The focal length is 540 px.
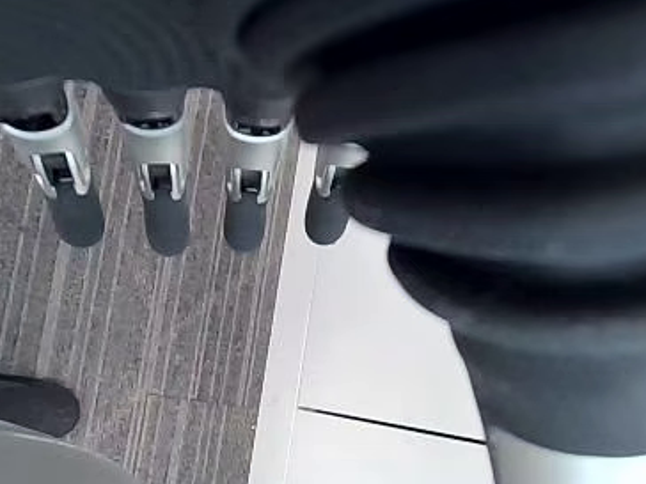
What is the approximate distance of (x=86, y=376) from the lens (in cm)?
54.8

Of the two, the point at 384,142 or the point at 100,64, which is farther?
the point at 100,64

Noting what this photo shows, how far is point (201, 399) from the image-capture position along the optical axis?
0.620m

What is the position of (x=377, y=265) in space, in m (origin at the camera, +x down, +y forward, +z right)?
(0.026, 0.578, 0.057)

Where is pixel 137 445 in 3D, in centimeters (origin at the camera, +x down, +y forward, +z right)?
(23.0, 57.4, -21.0)

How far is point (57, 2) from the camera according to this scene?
72mm

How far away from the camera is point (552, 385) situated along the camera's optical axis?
65mm

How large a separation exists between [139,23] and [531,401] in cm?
7.1

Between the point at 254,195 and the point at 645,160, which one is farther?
the point at 254,195

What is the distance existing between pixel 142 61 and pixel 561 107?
0.194 feet

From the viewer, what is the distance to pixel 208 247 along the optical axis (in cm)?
64.4

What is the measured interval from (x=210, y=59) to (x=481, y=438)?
1.280 ft

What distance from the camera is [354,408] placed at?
551mm

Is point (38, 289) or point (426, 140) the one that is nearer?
point (426, 140)

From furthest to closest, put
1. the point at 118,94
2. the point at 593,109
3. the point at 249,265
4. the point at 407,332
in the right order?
the point at 249,265
the point at 407,332
the point at 118,94
the point at 593,109

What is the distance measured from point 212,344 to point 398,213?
59.7 centimetres

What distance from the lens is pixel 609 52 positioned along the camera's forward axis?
4.8 cm

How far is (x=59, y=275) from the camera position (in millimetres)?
541

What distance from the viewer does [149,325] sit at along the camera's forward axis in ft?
1.939

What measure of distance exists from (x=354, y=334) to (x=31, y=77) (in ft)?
1.686

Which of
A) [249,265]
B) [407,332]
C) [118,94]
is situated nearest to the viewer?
[118,94]

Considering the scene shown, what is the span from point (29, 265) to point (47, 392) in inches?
5.09

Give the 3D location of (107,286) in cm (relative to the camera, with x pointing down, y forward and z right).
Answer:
(4.8, 56.7, -23.4)
